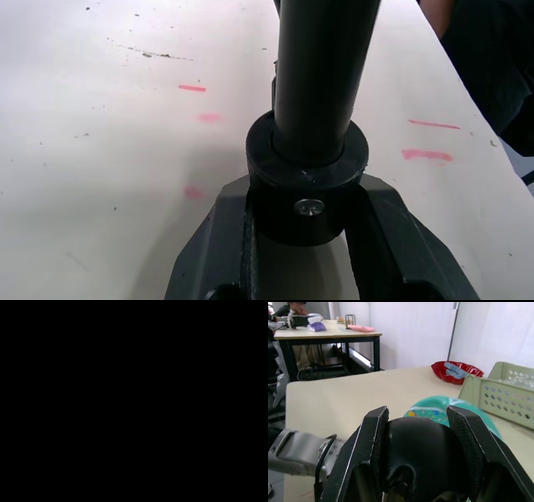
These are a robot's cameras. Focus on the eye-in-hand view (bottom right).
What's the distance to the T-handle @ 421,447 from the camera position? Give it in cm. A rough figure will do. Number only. 7
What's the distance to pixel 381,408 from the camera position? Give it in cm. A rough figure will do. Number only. 9
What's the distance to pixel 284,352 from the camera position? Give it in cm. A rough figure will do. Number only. 123
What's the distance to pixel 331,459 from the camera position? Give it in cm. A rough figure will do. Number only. 24
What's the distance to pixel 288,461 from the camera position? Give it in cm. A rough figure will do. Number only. 24
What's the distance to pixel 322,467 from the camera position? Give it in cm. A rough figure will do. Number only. 23
